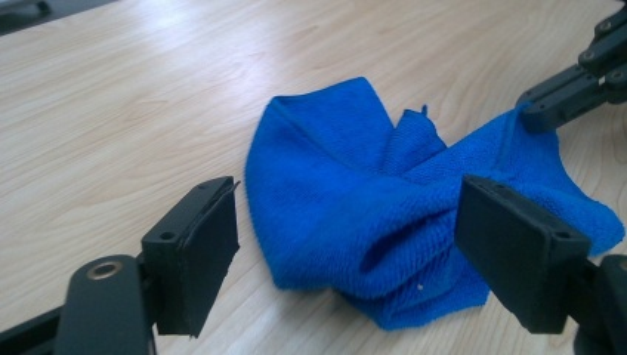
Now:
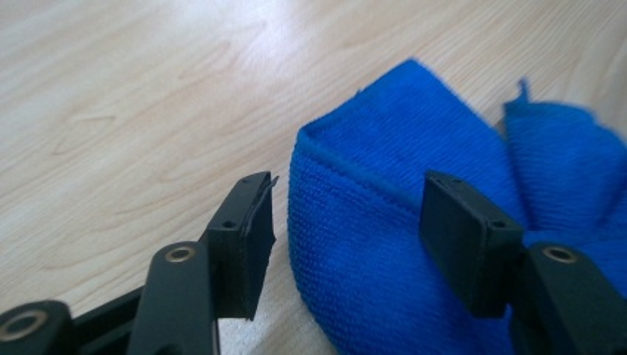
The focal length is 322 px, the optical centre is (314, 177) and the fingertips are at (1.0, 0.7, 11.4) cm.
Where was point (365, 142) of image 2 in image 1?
[318, 115]
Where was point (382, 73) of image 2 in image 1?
[339, 81]
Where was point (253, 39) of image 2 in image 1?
[256, 61]
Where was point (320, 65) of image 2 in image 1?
[299, 78]
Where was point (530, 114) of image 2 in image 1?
[409, 116]
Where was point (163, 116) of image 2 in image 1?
[198, 102]
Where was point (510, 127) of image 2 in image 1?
[400, 121]
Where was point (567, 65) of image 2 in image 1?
[448, 84]
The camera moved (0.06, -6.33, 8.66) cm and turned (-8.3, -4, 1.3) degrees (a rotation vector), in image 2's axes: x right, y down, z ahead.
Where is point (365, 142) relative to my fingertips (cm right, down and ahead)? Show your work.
In image 1: (318, 115)
Lens distortion: small
With the camera's turn undone = (318, 115) rotated by (8.3, 4, -1.3) degrees = (339, 64)
Disparity in y = 64 - 142 = -78 px
Pixels from centre = 64 - 177 = -113 px
Depth = (focal length * move down - pixels from centre * move ahead) / disparity = (322 * (-6.33) - (-113) * 8.66) / (-78) = (-2038.26 - (-978.58)) / (-78) = -1059.68 / (-78) = 13.6 cm
Right of the camera = (x - centre x) * depth / focal length = (365 - 314) * 13.6 / 322 = 2.2 cm
Down from the camera = (y - centre y) * depth / focal length = (142 - 177) * 13.6 / 322 = -1.5 cm
From the fingertips = (right, down, depth) - fingertips = (2.2, -1.5, 13.6) - (1.0, 0.7, 11.4) = (1.2, -2.2, 2.2) cm
Is that point where the fingertips would close? no
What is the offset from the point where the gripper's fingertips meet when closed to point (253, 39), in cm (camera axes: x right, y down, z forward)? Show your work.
In image 1: (256, 61)
Lens distortion: small
With the camera's turn undone = (256, 61) rotated by (8.3, 4, -1.3) degrees = (273, 8)
Disparity in y = 8 - 39 = -31 px
Pixels from centre = 8 - 177 = -169 px
Depth = (focal length * move down - pixels from centre * move ahead) / disparity = (322 * (-6.33) - (-169) * 8.66) / (-31) = (-2038.26 - (-1463.54)) / (-31) = -574.72 / (-31) = 18.5 cm
Right of the camera = (x - centre x) * depth / focal length = (253 - 314) * 18.5 / 322 = -3.5 cm
Down from the camera = (y - centre y) * depth / focal length = (39 - 177) * 18.5 / 322 = -7.9 cm
From the fingertips = (right, down, depth) - fingertips = (-3.5, -7.9, 18.5) - (1.0, 0.7, 11.4) = (-4.5, -8.6, 7.1) cm
Is that point where the fingertips would close? no
